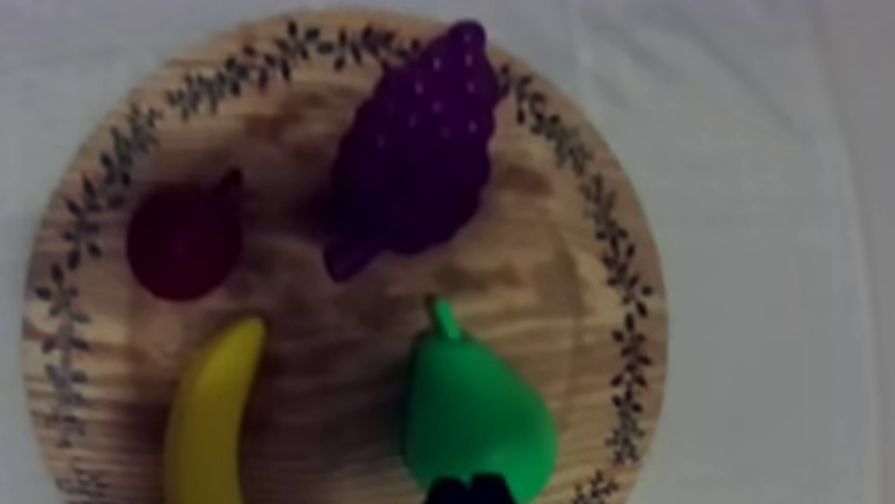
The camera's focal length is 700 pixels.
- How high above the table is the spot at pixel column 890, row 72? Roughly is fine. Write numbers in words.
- Forty-one millimetres
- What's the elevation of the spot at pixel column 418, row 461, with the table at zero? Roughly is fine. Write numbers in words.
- Thirty-three millimetres
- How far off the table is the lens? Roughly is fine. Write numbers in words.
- Two hundred ninety-six millimetres
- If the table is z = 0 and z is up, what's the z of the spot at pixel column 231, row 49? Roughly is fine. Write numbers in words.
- Zero millimetres
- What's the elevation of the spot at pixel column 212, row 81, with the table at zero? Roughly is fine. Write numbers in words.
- Zero millimetres
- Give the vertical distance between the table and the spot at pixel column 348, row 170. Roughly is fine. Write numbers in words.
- Twenty-nine millimetres
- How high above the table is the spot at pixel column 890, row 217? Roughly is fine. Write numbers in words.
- Twenty millimetres
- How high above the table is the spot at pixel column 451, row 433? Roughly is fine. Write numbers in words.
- Forty-six millimetres
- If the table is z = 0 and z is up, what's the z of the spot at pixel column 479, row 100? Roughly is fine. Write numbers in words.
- Forty-two millimetres
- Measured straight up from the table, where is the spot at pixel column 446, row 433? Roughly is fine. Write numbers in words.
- Forty-five millimetres
